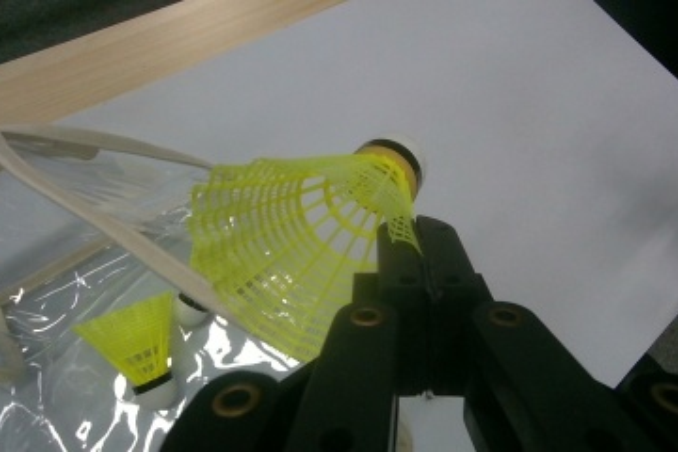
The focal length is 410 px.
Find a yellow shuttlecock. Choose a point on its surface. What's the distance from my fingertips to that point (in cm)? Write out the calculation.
Where the fingertips would meet: pixel (408, 253), depth ≈ 11.4 cm
Yellow shuttlecock: pixel (127, 334), depth ≈ 28.6 cm
Ahead = object depth - fingertip depth = 28.6 - 11.4 = 17.2 cm
Right of the fingertips ≈ -18.3 cm
Down from the fingertips ≈ 6.9 cm
Total distance = √(ahead² + right² + down²) = √(17.2² + (-18.3)² + 6.9²) = 26.0 cm
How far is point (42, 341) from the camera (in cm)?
30.5
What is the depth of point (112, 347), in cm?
28.1
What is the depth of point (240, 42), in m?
0.450
